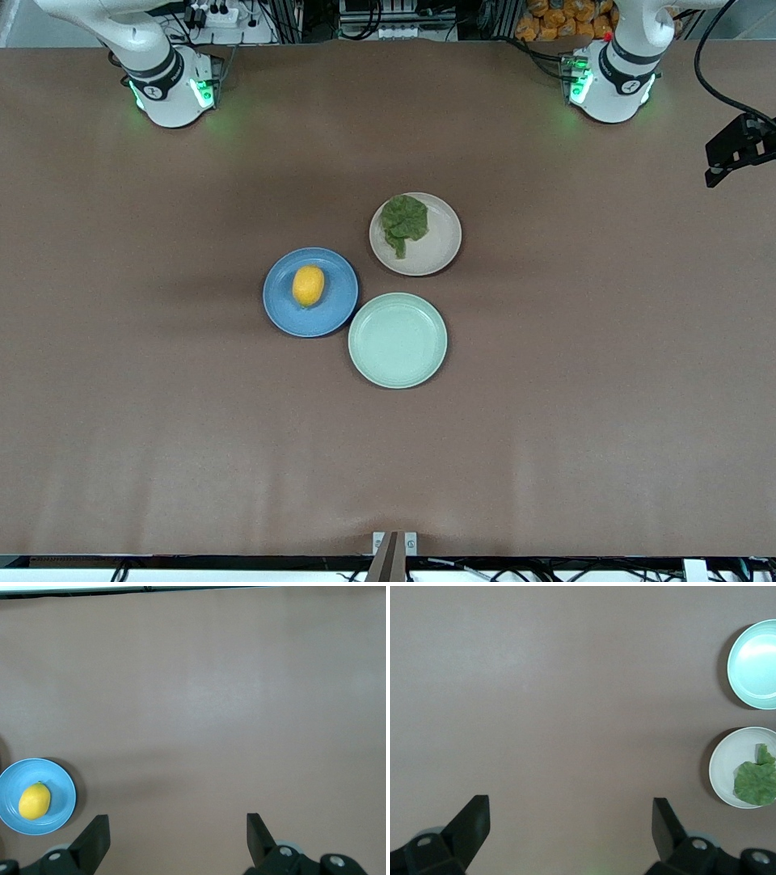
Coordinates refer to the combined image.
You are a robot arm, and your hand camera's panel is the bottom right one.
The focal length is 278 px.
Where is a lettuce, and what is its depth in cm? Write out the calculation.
Location: (758, 779)
Edges: (742, 800), (775, 759)
Size in pixels = √((775 - 742)² + (800 - 759)²) = 53 px
Physical size ≈ 12.4 cm
Distance from the camera = focal length · physical size / size in pixels = 278 · 12.4 / 53 = 65.0 cm
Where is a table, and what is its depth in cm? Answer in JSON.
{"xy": [570, 811], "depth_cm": 67.1}
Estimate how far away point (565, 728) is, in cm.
64.4
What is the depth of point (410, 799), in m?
0.663
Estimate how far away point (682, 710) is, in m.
0.642
